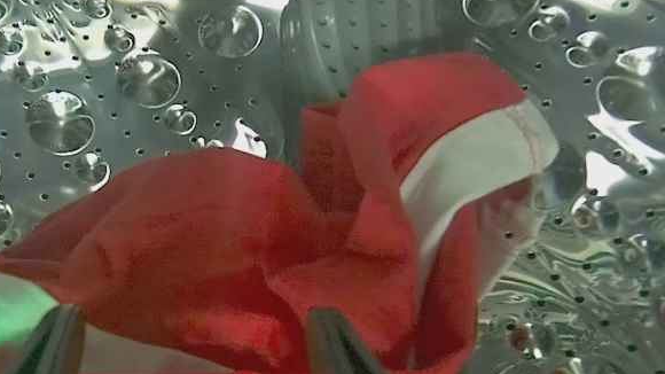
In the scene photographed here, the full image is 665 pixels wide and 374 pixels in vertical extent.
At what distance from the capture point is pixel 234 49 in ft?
0.816

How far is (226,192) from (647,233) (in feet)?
0.427

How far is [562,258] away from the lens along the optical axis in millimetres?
200

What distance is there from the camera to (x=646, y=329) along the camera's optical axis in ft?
0.602

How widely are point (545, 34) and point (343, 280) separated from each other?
0.480 ft

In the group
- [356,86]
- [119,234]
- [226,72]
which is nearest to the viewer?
[119,234]

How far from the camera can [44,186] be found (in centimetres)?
20.0

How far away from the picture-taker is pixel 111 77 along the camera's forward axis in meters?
0.230

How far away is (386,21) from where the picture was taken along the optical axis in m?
0.220

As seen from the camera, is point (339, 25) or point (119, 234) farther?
point (339, 25)

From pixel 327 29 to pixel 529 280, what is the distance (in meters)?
0.108

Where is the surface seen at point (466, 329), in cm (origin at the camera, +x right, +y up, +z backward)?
(3.0, -3.3, -13.5)

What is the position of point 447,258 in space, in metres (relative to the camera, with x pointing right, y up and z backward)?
(0.028, -0.018, -0.148)

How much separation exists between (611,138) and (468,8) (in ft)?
0.243

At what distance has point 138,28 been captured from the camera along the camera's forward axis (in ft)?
0.798

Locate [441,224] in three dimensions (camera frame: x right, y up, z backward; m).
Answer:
(0.026, -0.010, -0.151)

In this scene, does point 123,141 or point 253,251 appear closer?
point 253,251

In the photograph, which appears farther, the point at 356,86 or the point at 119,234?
the point at 356,86

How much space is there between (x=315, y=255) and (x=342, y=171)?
1.19 inches

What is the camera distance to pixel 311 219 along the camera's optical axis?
15.0 cm

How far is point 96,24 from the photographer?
0.237 m

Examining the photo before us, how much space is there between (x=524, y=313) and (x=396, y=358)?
0.084 m

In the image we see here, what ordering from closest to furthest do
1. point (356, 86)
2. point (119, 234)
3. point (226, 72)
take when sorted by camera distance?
point (119, 234) → point (356, 86) → point (226, 72)
